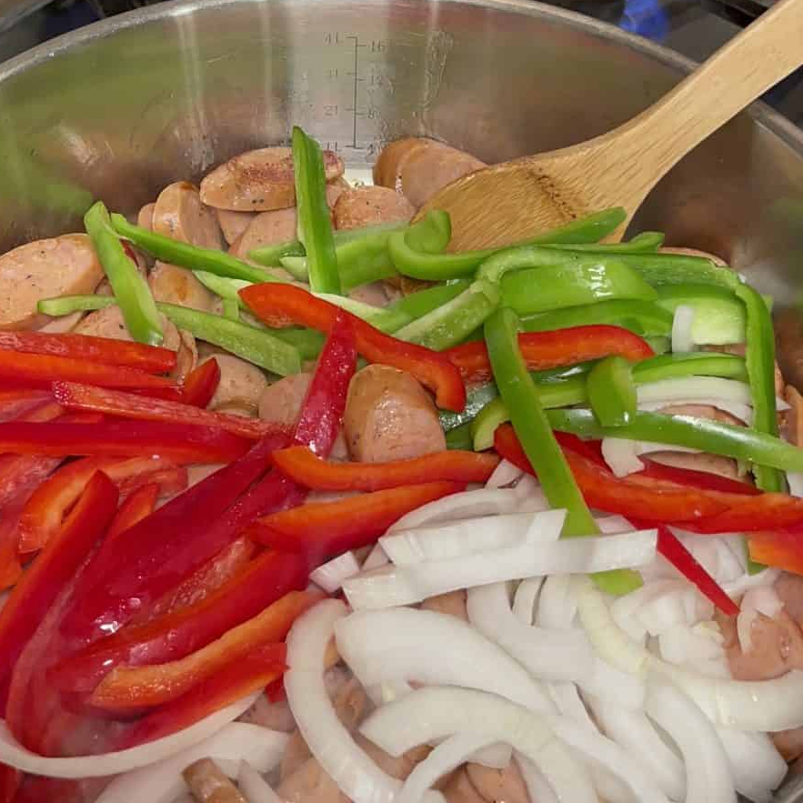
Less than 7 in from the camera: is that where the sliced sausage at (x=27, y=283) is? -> no
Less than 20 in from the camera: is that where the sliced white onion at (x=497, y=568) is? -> yes
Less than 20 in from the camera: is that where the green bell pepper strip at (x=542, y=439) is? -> yes
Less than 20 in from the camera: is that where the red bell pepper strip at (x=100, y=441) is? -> yes
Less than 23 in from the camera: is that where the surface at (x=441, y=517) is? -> yes
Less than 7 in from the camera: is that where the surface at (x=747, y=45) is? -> no
